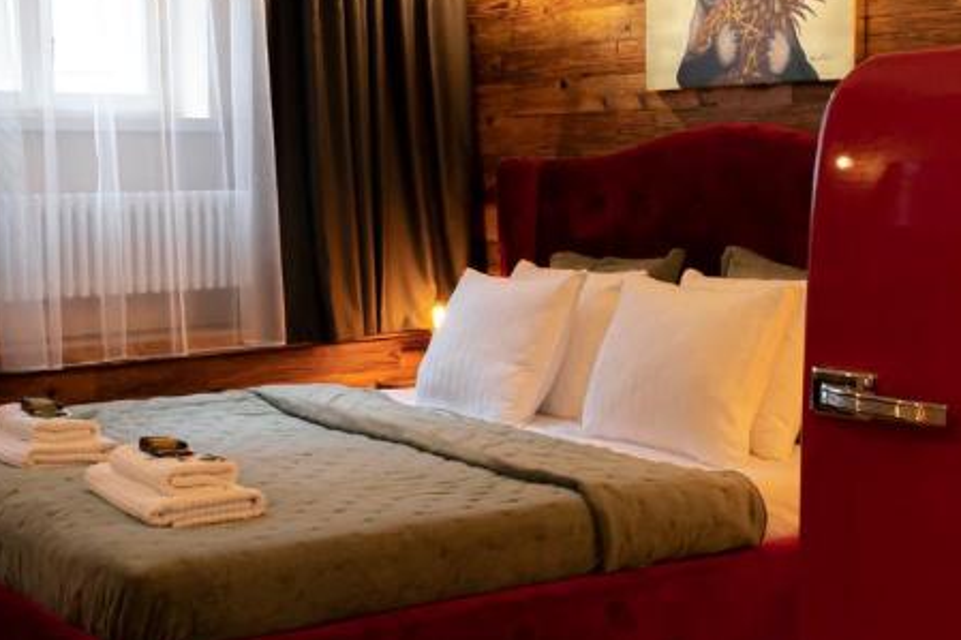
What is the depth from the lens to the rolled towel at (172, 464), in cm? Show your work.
Edges: (114, 447), (238, 484)
True span across the view ~ 24.2 cm
Span in pixels = sqrt((238 - 114)**2 + (484 - 447)**2) = 129 px
Focal length ~ 1590 px
Distance = focal length * true span / span in pixels = 1590 * 24.2 / 129 = 298.3 cm
